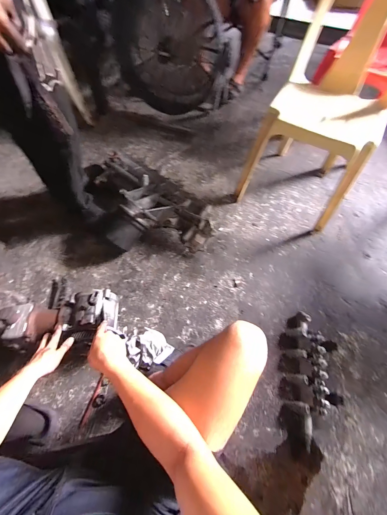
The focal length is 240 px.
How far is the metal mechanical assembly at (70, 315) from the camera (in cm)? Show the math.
Edges: (0, 315), (118, 309)
Real size ≈ 37.5 cm
Size in the image = √((118 − 0)² + (315 − 309)²) = 118 px
Distance = focal length × real size / size in the image = 240 × 37.5 / 118 = 76.3 cm
